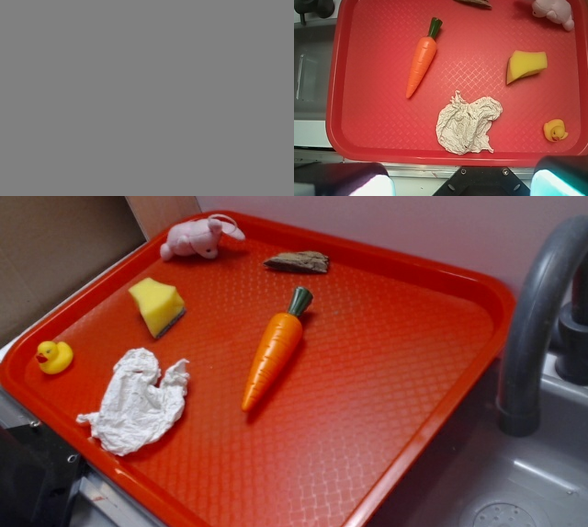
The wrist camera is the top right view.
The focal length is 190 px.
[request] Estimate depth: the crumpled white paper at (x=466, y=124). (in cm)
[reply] About 27.6 centimeters.
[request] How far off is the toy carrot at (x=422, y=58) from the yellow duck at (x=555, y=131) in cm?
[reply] About 22.6 centimeters.
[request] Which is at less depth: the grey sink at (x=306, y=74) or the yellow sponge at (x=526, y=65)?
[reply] The yellow sponge.
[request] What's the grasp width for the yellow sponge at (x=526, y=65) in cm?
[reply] About 3.9 centimeters.
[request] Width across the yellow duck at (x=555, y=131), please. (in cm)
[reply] About 2.9 centimeters.
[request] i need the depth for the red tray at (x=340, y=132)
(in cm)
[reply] About 29.8 centimeters.
